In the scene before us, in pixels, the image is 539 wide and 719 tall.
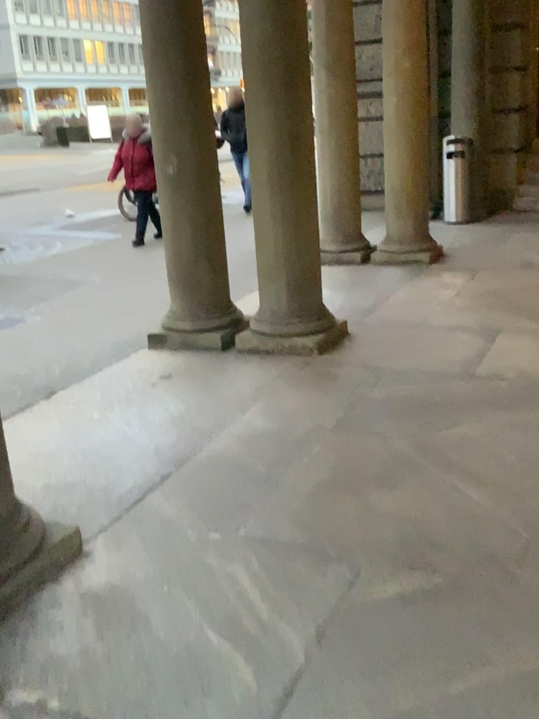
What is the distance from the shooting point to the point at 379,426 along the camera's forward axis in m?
3.84

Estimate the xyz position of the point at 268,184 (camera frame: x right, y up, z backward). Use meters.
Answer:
(0.00, 1.06, -4.91)

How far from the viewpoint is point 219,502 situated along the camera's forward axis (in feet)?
10.5

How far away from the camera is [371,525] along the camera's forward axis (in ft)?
9.63

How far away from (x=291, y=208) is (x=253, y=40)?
3.28 feet

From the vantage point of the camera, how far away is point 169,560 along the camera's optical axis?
2.80 metres

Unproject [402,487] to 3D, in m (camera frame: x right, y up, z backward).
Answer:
(0.53, -0.51, -3.21)

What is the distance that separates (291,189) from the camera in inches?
191

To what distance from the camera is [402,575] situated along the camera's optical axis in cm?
260

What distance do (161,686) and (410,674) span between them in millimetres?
661

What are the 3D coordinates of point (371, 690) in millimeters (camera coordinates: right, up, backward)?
(266, -855, -2109)

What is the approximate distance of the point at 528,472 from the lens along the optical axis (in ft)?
10.6

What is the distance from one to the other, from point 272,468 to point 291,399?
851 mm

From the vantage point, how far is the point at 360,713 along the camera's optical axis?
6.68 ft

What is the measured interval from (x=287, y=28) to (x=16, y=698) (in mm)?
3833

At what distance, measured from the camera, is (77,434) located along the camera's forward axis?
13.2ft
